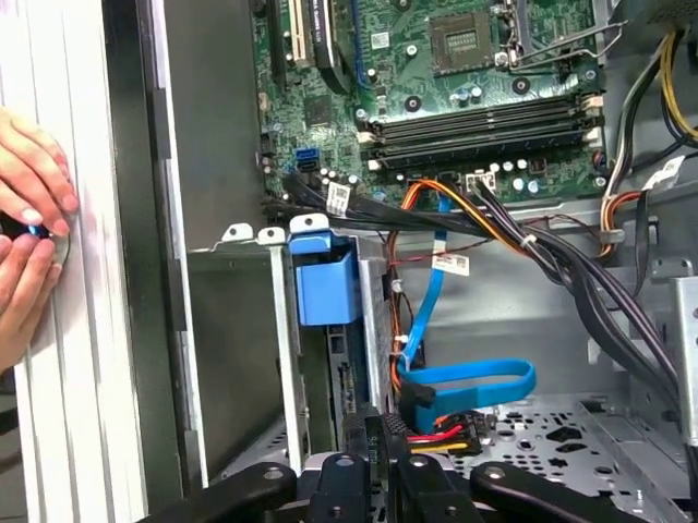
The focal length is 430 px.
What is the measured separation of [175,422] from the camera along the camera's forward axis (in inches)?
7.38

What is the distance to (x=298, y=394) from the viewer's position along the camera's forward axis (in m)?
0.198

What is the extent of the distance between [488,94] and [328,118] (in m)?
0.117

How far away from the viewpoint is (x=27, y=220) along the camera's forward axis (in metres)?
0.366

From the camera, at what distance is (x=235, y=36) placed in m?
0.307

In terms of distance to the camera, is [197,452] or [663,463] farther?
[663,463]

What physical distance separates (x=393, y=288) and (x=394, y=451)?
0.142m

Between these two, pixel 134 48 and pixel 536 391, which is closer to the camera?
pixel 134 48

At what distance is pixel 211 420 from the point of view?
0.745 ft

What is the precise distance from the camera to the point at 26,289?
1.219 feet

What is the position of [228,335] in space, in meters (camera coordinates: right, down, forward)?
(-0.072, 0.042, 0.265)

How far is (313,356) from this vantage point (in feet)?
0.640

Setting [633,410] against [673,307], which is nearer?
[673,307]

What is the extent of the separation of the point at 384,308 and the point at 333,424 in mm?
75

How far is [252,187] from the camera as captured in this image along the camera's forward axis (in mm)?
309

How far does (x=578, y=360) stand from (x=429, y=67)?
24.0 cm

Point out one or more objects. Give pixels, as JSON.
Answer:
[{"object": "blue cable", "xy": [471, 397]}]

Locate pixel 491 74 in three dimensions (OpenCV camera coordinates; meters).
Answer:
(0.103, -0.136, 0.305)
